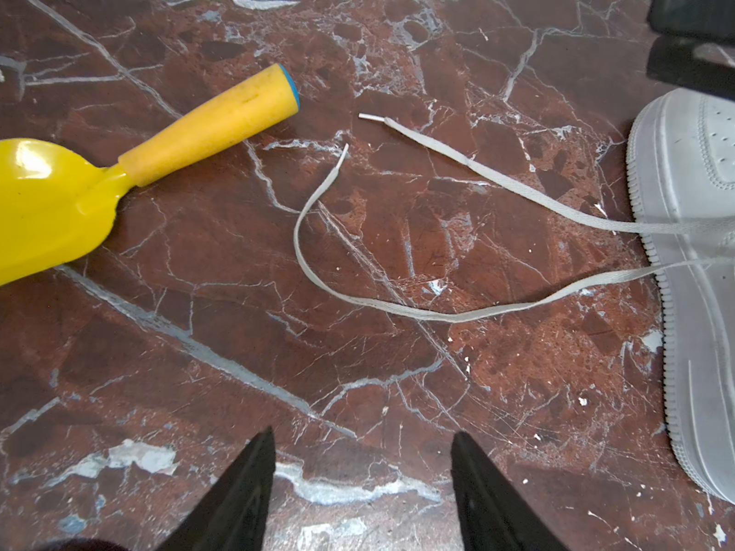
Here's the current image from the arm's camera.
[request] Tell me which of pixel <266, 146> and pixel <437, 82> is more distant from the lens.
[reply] pixel <437, 82>
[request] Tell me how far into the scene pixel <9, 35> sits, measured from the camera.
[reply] 177 millimeters
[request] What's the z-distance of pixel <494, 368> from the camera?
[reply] 203 millimeters
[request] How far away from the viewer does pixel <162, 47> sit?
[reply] 195 millimeters
